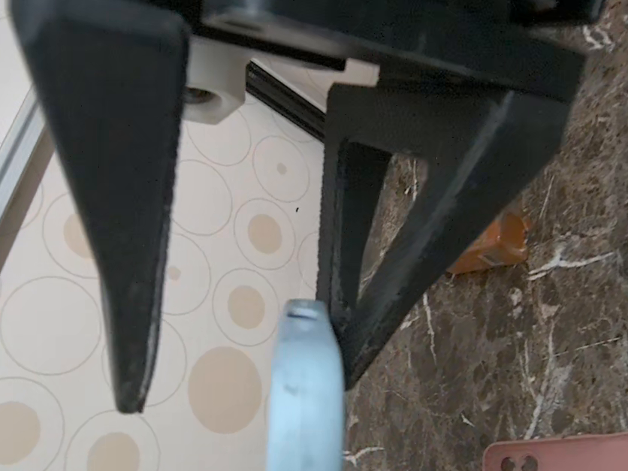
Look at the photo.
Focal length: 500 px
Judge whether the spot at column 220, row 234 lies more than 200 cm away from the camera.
No.
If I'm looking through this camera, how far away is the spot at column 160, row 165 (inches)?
2.9 in.
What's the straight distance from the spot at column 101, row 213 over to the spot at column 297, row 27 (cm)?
3.7 cm.
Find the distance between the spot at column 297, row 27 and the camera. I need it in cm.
6.9 cm.
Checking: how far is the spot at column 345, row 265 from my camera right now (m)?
0.139 m.
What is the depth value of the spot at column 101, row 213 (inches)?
2.9 in.
